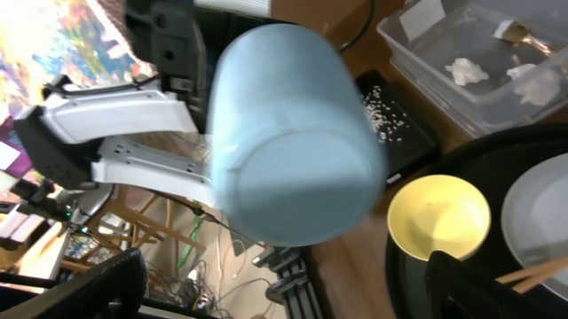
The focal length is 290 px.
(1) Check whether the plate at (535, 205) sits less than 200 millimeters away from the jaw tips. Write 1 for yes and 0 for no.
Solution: 0
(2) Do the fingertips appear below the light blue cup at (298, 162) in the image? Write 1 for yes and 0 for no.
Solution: 1
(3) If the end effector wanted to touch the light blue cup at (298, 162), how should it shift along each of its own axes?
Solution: Right 5 millimeters, up 35 millimeters and forward 4 millimeters
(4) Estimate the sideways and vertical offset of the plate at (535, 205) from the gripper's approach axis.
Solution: Right 309 millimeters and down 125 millimeters
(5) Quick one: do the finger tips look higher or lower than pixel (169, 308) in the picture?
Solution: Higher
